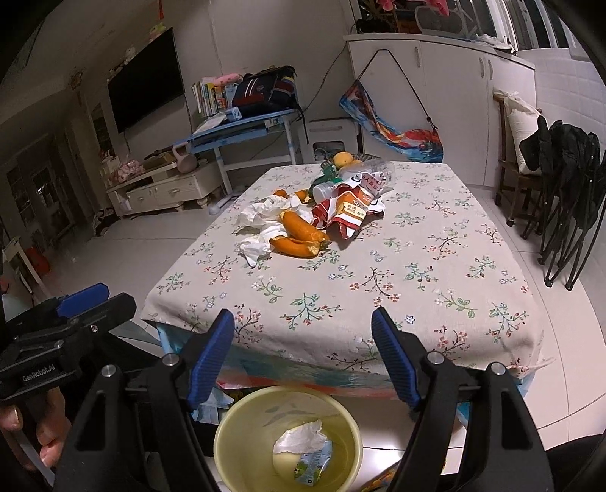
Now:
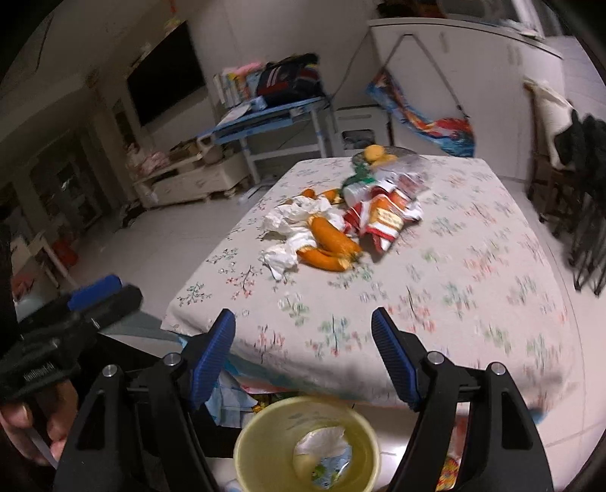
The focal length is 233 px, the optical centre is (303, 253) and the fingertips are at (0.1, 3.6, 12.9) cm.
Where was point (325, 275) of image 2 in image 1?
[296, 261]
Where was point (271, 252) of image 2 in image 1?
[246, 242]
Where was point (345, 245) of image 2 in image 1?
[313, 234]
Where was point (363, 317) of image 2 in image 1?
[333, 293]
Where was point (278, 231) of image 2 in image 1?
[253, 225]
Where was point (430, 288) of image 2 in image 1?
[393, 269]
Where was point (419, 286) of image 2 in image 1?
[383, 267]
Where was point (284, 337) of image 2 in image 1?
[259, 313]
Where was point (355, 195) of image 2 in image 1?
[323, 193]
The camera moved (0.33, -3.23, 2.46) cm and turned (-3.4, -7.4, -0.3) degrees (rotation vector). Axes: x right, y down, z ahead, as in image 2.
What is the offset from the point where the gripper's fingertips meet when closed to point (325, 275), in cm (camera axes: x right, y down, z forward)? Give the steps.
Match in image 1: (296, 261)
Lens distortion: small
Without the rotation = (296, 261) rotated by (3.4, 7.4, 0.3) degrees = (326, 247)
Disparity in y = 247 − 275 = -28 px
Pixels from centre = 247 − 253 = -6 px
Depth = (focal length × move down − pixels from centre × move ahead) / disparity = (233 × (-3.23) − (-6) × 2.46) / (-28) = (-752.59 − (-14.76)) / (-28) = -737.83 / (-28) = 26.4 cm
Right of the camera = (x − centre x) × depth / focal length = (325 − 303) × 26.4 / 233 = 2.5 cm
Down from the camera = (y − centre y) × depth / focal length = (275 − 253) × 26.4 / 233 = 2.5 cm
From the fingertips = (right, down, depth) − fingertips = (2.5, 2.5, 26.4) − (0.1, 3.6, 12.9) = (2.4, -1.1, 13.5) cm
Would closing now pinch that exact spot? no
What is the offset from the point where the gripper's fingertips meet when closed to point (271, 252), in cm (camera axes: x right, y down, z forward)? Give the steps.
Match in image 1: (246, 242)
Lens distortion: small
Without the rotation = (246, 242) rotated by (3.4, 7.4, 0.3) degrees = (277, 228)
Disparity in y = 228 − 252 = -24 px
Pixels from centre = 228 − 253 = -25 px
Depth = (focal length × move down − pixels from centre × move ahead) / disparity = (233 × (-3.23) − (-25) × 2.46) / (-24) = (-752.59 − (-61.5)) / (-24) = -691.09 / (-24) = 28.8 cm
Right of the camera = (x − centre x) × depth / focal length = (271 − 303) × 28.8 / 233 = -4.0 cm
Down from the camera = (y − centre y) × depth / focal length = (252 − 253) × 28.8 / 233 = -0.1 cm
From the fingertips = (right, down, depth) − fingertips = (-4.0, -0.1, 28.8) − (0.1, 3.6, 12.9) = (-4.1, -3.7, 15.9) cm
Would closing now pinch that exact spot? no
